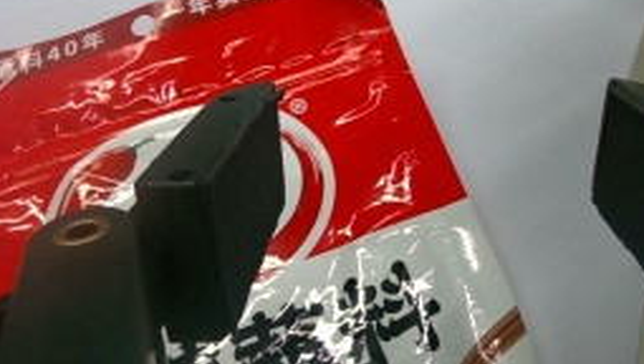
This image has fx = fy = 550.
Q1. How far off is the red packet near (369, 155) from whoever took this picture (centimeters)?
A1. That's 17.2 centimeters.

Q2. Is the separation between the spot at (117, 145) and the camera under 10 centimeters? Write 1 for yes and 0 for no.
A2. 0

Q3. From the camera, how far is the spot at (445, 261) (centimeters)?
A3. The spot at (445, 261) sits about 15.5 centimeters away.

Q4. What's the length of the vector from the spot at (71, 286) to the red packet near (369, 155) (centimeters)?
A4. My estimate is 11.5 centimeters.

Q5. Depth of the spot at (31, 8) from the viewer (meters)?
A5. Its depth is about 0.250 meters.

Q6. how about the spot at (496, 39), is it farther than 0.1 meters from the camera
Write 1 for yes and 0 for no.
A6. 1

